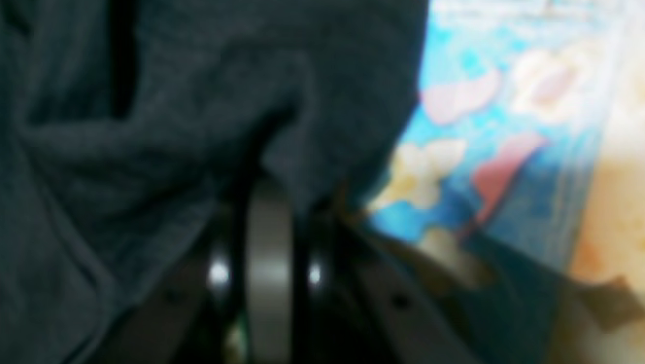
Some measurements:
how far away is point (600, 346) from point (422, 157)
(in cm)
approx. 4 cm

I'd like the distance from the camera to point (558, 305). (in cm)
approx. 9 cm

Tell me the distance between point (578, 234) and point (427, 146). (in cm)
approx. 3 cm

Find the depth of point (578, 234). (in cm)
approx. 9 cm

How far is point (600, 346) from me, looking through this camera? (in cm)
approx. 9 cm

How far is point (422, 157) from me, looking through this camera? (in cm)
approx. 10 cm

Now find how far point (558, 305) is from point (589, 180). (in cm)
approx. 2 cm

